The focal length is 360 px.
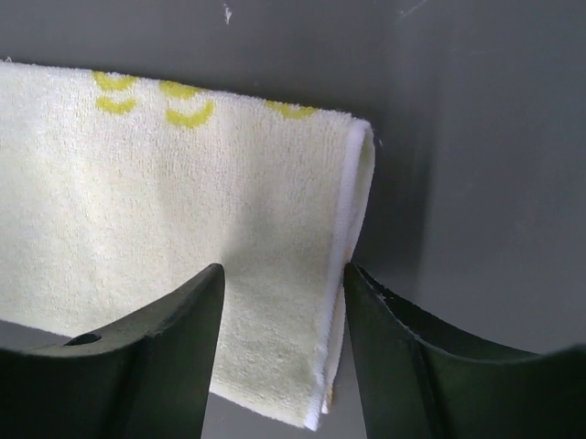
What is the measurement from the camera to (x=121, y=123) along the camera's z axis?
0.15 metres

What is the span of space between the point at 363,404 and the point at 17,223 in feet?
0.60

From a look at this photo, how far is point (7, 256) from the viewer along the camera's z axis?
7.26 inches

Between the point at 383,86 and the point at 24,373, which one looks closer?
the point at 24,373

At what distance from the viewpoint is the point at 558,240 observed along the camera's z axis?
0.406 ft

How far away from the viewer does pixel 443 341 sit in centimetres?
7.4

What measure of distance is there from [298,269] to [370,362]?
0.150ft

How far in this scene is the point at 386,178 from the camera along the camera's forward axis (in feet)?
0.45

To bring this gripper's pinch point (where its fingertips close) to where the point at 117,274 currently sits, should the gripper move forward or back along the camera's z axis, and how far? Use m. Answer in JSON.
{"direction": "forward", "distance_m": 0.021}

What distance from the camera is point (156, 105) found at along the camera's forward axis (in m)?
0.14

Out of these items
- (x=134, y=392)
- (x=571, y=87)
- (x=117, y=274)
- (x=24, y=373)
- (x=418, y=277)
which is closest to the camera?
(x=24, y=373)

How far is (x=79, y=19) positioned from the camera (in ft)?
0.52

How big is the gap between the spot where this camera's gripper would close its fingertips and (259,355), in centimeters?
3.9

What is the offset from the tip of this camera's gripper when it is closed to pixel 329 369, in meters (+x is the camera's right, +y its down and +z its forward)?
(0.019, 0.044, 0.006)

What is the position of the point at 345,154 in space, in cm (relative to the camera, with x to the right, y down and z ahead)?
(1.7, -2.2, 11.8)

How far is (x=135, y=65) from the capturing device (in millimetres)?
157

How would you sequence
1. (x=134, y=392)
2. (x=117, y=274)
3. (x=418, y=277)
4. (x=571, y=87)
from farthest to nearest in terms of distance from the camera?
(x=117, y=274) > (x=418, y=277) > (x=571, y=87) > (x=134, y=392)

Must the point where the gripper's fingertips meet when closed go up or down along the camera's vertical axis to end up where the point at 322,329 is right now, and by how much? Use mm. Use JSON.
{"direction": "down", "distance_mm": 22}

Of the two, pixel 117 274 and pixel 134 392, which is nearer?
pixel 134 392

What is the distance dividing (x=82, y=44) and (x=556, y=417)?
0.20 m

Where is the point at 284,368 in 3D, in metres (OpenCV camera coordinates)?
(-0.004, 0.061, 0.151)

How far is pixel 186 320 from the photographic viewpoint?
0.302 ft

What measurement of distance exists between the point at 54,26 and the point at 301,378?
7.62 inches

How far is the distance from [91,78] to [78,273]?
0.304 ft

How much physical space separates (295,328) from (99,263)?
101 millimetres

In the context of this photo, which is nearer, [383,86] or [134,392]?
[134,392]

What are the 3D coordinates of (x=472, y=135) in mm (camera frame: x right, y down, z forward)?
(63, -30, 124)
